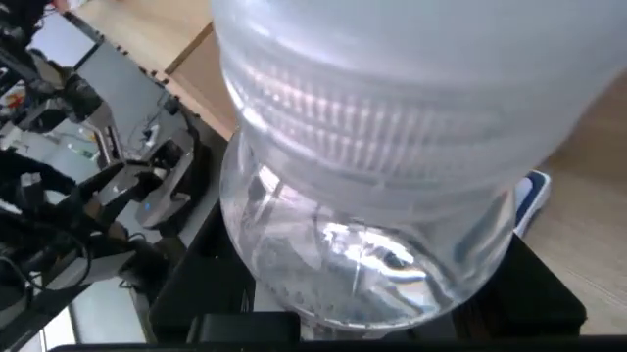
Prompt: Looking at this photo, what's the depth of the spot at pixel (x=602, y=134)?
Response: About 46.3 cm.

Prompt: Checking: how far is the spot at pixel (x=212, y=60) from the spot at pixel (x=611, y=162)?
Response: About 76.1 cm.

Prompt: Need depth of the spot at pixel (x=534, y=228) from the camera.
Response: About 45.8 cm.

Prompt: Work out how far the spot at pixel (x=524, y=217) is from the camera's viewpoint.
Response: About 40.5 cm.

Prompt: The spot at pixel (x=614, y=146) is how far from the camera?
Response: About 44.8 cm.

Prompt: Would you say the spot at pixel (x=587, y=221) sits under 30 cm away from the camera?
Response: No.

